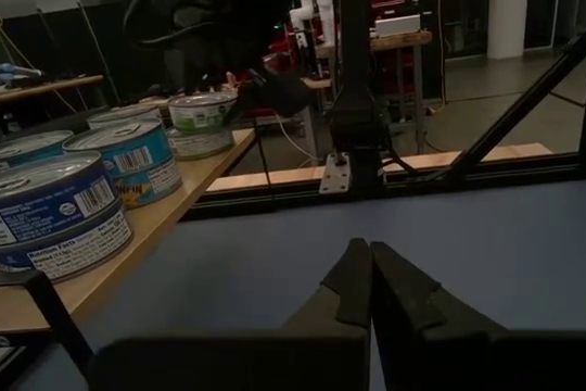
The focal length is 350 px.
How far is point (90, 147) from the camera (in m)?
0.303
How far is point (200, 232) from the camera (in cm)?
57.7
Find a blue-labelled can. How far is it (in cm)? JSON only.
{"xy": [52, 191], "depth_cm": 21.6}
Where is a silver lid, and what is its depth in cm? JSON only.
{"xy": [35, 174], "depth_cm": 23.7}
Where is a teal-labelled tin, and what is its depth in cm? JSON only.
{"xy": [143, 186], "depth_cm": 32.5}
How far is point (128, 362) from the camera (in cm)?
3.5
